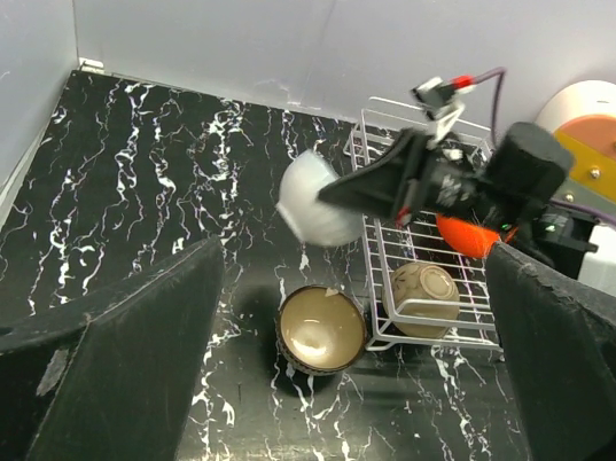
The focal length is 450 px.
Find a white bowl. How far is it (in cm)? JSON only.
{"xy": [317, 223], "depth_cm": 47.4}
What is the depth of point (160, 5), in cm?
74.0
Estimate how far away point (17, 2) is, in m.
0.556
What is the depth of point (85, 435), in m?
0.075
